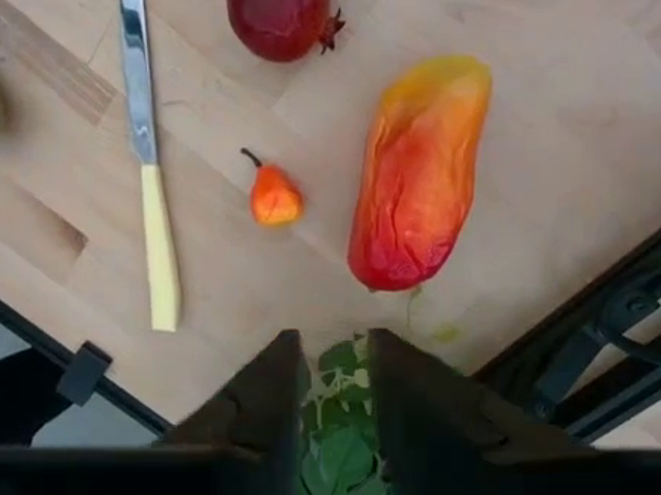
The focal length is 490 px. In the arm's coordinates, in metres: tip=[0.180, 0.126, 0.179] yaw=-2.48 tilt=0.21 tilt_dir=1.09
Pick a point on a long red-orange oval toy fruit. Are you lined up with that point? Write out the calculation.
Long red-orange oval toy fruit: pixel (414, 201)
Spot straight below the gripper: (364, 179)
Offset right in the picture ≈ 0.024 m
Offset up in the picture ≈ -0.008 m
Picture right, in the arm's axes = (cos(yaw), sin(yaw)) = (cos(-2.48), sin(-2.48)) = (-0.789, -0.614)
Picture up, in the arm's axes = (-sin(yaw), cos(yaw)) = (0.614, -0.789)
Move = offset right × picture right + offset up × picture up = 0.024 × (-0.789, -0.614) + (-0.008) × (0.614, -0.789) = (-0.024, -0.008) m
Goal = tip + move = (0.180, 0.126) + (-0.024, -0.008) = (0.156, 0.118) m
Distance to move = √((-0.024)² + (-0.008)²) = 0.025 m
Lined up (within 0.02 m)? 0.025 ≥ 0.02, so no
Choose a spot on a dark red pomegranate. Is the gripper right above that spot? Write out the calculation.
Dark red pomegranate: pixel (281, 21)
Spot straight below the gripper: (364, 179)
Offset right in the picture ≈ -0.042 m
Offset up in the picture ≈ 0.068 m
Picture right, in the arm's axes = (cos(yaw), sin(yaw)) = (cos(-2.48), sin(-2.48)) = (-0.789, -0.614)
Picture up, in the arm's axes = (-sin(yaw), cos(yaw)) = (0.614, -0.789)
Move = offset right × picture right + offset up × picture up = -0.042 × (-0.789, -0.614) + 0.068 × (0.614, -0.789) = (0.075, -0.028) m
Goal = tip + move = (0.180, 0.126) + (0.075, -0.028) = (0.255, 0.098) m
Distance to move = √(0.075² + (-0.028)²) = 0.080 m
Lined up (within 0.02 m)? 0.080 ≥ 0.02, so no
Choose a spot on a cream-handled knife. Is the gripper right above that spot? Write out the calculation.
Cream-handled knife: pixel (161, 255)
Spot straight below the gripper: (364, 179)
Offset right in the picture ≈ -0.125 m
Offset up in the picture ≈ -0.064 m
Picture right, in the arm's axes = (cos(yaw), sin(yaw)) = (cos(-2.48), sin(-2.48)) = (-0.789, -0.614)
Picture up, in the arm's axes = (-sin(yaw), cos(yaw)) = (0.614, -0.789)
Move = offset right × picture right + offset up × picture up = -0.125 × (-0.789, -0.614) + (-0.064) × (0.614, -0.789) = (0.059, 0.127) m
Goal = tip + move = (0.180, 0.126) + (0.059, 0.127) = (0.239, 0.253) m
Distance to move = √(0.059² + 0.127²) = 0.140 m
Lined up (within 0.02 m)? 0.140 ≥ 0.02, so no
